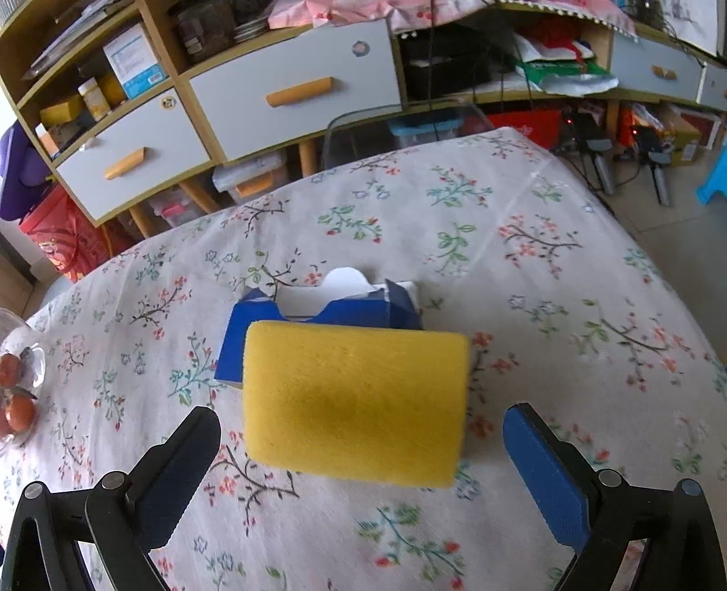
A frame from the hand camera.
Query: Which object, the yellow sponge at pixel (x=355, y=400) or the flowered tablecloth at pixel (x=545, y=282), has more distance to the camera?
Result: the flowered tablecloth
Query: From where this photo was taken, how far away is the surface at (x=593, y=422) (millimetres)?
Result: 122 millimetres
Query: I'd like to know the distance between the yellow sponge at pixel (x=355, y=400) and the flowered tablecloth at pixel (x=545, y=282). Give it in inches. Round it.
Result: 5 inches
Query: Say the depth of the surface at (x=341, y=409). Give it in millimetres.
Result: 101 millimetres
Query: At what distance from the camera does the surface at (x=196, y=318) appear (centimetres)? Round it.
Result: 20 centimetres
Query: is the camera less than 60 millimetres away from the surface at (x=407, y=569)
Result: nope
